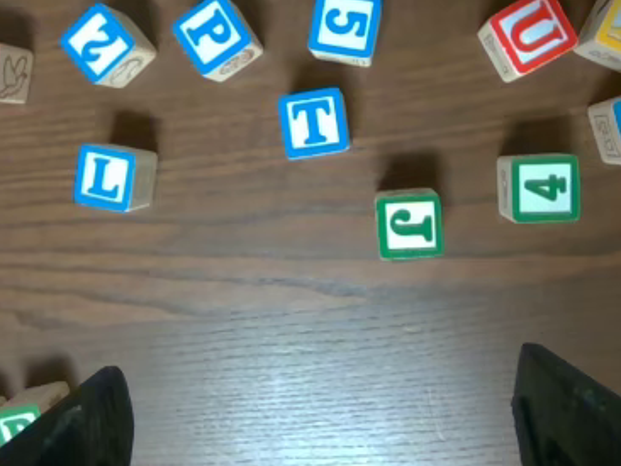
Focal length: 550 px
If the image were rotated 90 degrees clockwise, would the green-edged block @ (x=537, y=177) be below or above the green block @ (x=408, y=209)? below
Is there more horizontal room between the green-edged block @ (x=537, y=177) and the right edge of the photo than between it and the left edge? no
